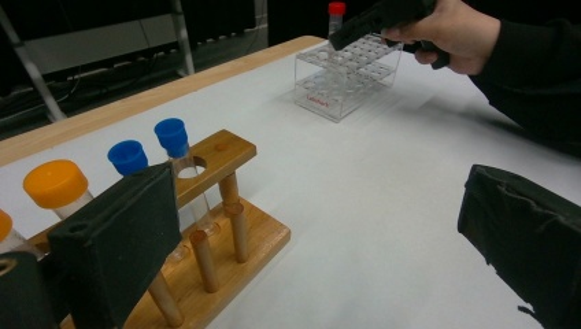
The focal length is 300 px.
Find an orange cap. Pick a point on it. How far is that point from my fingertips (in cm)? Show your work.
Where the fingertips would meet: pixel (315, 184), depth ≈ 11.4 cm
Orange cap: pixel (55, 181), depth ≈ 12.5 cm
Forward = object depth - fingertip depth = 12.5 - 11.4 = 1.1 cm
Right of the fingertips ≈ -10.9 cm
Down from the fingertips ≈ 0.0 cm
Distance = √(forward² + right² + down²) = √(1.1² + (-10.9)² + 0.0²) = 11.0 cm
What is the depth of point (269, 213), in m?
0.28
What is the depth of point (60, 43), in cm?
136.1
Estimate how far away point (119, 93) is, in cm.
171.5
